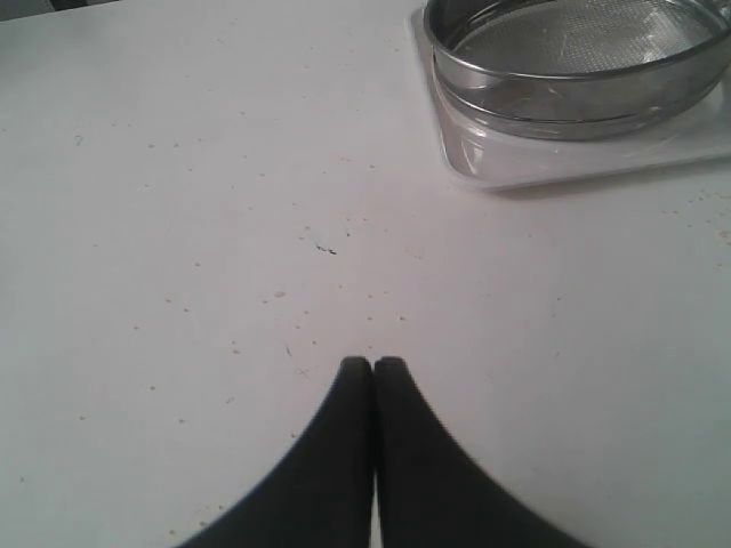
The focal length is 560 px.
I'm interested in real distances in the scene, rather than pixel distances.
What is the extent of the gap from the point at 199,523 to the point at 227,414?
0.046 m

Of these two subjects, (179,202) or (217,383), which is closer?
(217,383)

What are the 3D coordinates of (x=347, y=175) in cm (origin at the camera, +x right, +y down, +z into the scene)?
(-1.1, -4.9, 37.1)

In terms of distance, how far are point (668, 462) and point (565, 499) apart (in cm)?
4.2

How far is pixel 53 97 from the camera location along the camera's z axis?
512mm

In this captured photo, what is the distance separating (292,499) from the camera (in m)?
0.069

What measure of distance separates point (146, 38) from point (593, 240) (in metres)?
0.488

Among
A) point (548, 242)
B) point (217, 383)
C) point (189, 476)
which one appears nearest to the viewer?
point (189, 476)

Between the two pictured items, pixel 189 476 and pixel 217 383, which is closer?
pixel 189 476

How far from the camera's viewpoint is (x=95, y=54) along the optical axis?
56.5 cm

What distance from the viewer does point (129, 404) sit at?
10.56 inches

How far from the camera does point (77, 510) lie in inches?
9.24

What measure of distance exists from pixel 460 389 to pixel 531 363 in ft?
0.113

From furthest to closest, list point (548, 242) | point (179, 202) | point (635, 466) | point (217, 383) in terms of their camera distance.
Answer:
point (179, 202) > point (548, 242) > point (217, 383) > point (635, 466)

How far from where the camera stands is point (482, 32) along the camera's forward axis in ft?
1.534

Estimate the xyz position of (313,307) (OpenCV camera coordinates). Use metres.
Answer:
(-0.026, 0.031, 0.294)

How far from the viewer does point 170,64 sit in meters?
0.527

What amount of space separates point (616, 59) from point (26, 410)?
0.426 metres

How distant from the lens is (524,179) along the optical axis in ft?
1.087

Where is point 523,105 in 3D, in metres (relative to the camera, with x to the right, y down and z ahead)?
(0.097, -0.087, 0.343)

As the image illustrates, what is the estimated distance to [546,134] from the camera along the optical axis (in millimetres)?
351

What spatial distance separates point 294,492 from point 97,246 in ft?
1.078

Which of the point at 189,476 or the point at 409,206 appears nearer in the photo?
the point at 189,476
